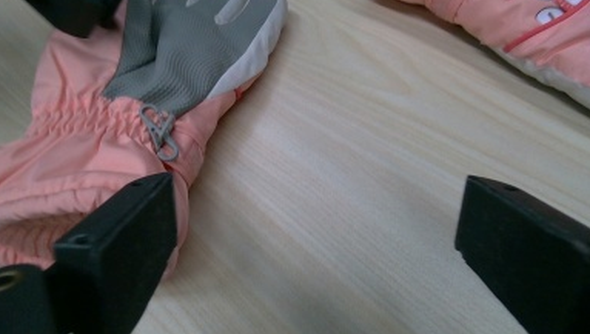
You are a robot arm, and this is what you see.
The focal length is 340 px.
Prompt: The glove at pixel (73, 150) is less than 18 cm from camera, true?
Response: yes

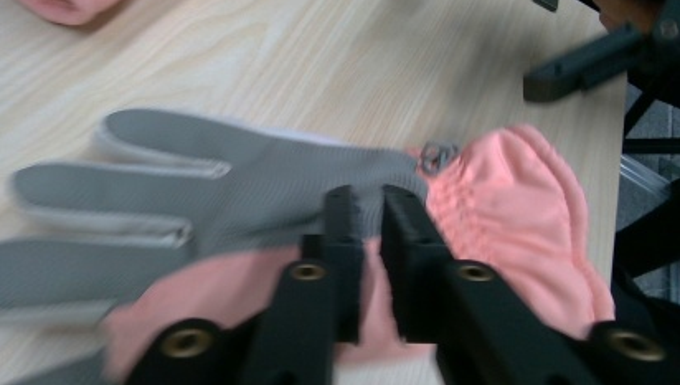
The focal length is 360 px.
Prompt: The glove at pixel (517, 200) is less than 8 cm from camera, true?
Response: no

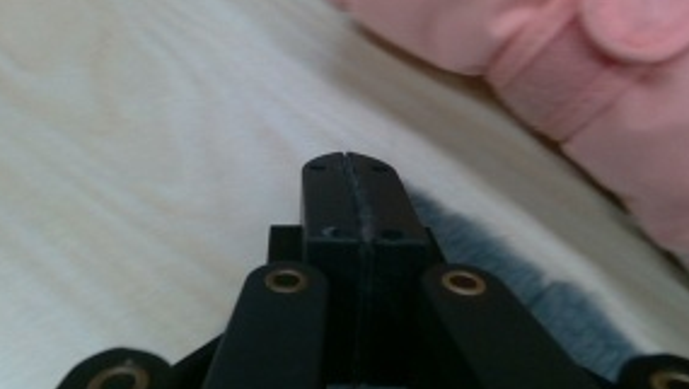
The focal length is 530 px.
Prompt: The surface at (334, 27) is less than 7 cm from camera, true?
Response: no

